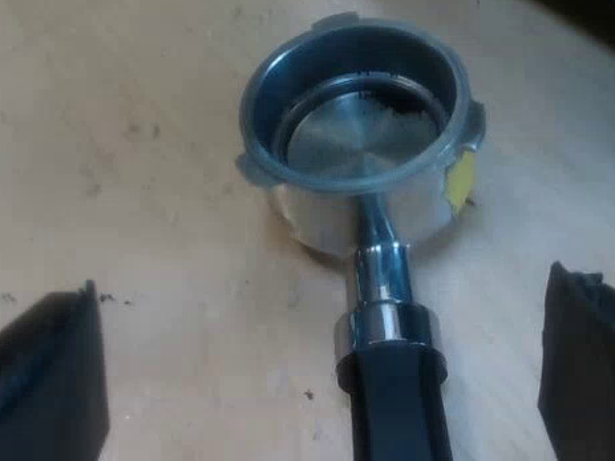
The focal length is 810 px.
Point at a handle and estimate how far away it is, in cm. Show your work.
Position in the image: (391, 379)
Endpoints: (352, 418), (442, 410)
Span in pixels = sqrt((442 - 352)^2 + (418 - 410)^2) = 90 px
Real span ≈ 2.0 cm
Depth = focal length * real span / span in pixels = 810 * 2.0 / 90 = 18.0 cm
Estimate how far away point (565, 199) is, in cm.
23.8
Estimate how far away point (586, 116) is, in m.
0.256
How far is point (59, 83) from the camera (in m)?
0.266
